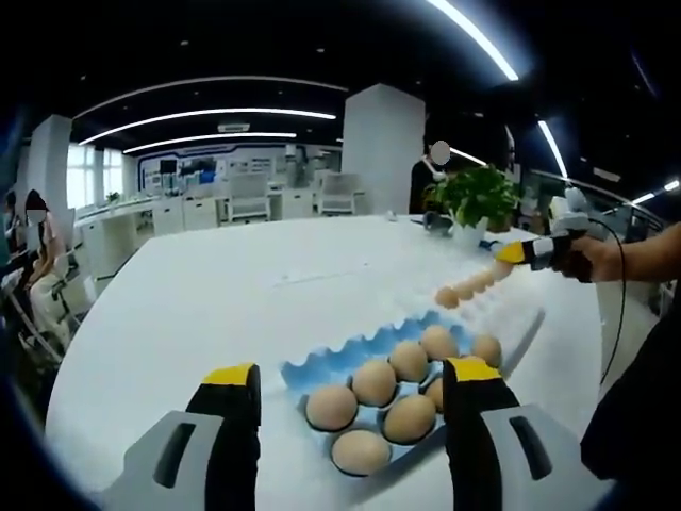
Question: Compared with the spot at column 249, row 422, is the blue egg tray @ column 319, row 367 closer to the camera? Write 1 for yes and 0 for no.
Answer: 0

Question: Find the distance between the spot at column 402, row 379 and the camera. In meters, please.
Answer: approx. 0.193 m

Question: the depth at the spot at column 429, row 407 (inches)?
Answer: approx. 5.7 in

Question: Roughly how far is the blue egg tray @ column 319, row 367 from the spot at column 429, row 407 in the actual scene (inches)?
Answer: approx. 4.8 in

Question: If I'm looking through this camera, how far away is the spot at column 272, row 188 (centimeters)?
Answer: approx. 281.2 cm

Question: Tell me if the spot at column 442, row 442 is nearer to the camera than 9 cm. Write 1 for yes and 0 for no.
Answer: 0

